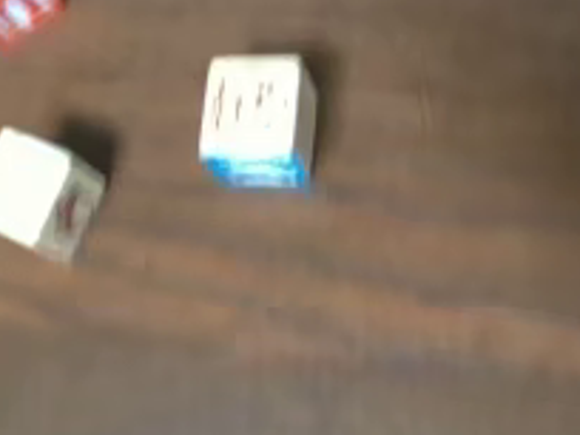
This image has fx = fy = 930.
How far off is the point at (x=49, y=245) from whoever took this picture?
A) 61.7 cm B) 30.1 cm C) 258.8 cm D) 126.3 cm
B) 30.1 cm
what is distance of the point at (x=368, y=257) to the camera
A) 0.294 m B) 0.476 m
A) 0.294 m
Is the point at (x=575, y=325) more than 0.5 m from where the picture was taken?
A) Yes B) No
B) No
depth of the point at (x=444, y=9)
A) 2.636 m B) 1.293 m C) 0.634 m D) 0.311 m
D) 0.311 m
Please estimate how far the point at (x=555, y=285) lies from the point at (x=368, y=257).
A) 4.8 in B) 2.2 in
B) 2.2 in
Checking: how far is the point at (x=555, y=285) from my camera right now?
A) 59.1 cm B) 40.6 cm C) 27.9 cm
C) 27.9 cm
